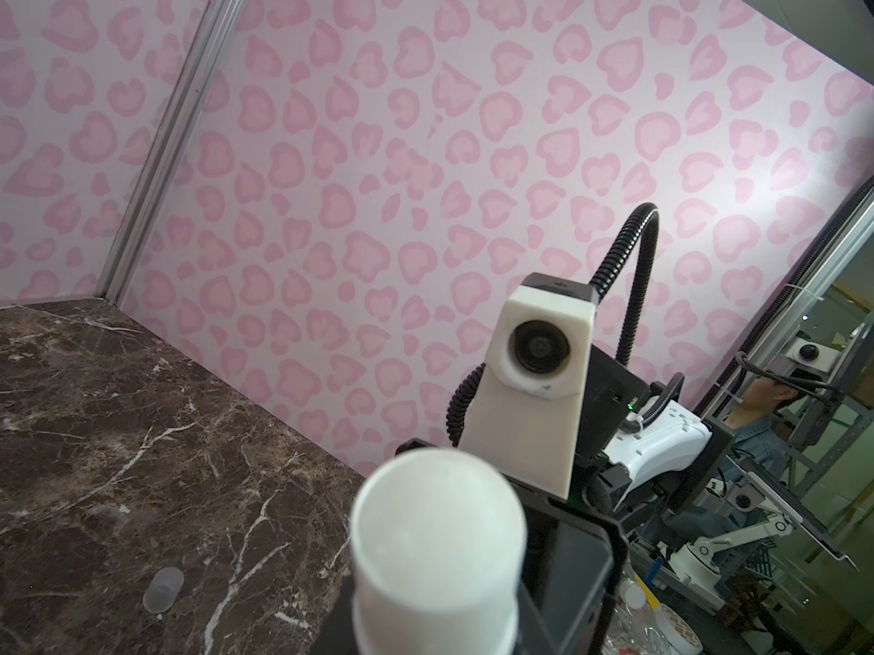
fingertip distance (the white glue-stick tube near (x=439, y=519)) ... 2 inches
